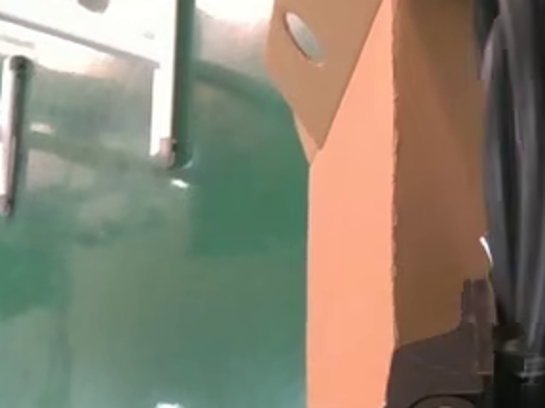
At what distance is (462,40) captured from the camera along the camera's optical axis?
0.908 feet

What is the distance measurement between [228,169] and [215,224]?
4.47 inches

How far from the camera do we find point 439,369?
13.2 centimetres

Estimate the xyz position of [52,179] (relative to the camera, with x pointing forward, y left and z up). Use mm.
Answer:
(2327, 538, 53)

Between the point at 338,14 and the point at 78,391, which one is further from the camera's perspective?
the point at 78,391

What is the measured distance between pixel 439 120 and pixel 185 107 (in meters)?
1.64

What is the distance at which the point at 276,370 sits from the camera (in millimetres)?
1550

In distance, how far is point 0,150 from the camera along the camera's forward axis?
2.56 meters

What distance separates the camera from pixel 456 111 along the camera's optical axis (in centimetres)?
27.3

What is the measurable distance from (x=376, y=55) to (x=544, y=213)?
157mm

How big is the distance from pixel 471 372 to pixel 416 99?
0.15 metres

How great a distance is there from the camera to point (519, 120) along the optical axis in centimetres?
14.2

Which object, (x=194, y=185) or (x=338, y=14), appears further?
(x=194, y=185)

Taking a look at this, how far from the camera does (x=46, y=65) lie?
2.45 metres

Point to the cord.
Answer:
[536, 122]

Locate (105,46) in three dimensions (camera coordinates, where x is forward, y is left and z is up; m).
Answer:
(2.186, 0.376, 0.368)

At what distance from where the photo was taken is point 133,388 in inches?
74.32
